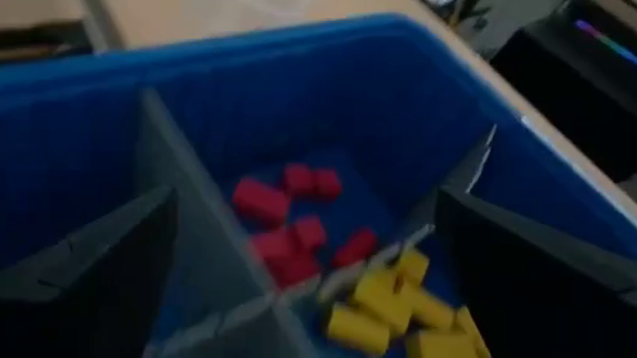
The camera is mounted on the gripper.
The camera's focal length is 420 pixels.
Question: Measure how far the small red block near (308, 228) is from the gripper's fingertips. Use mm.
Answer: 341

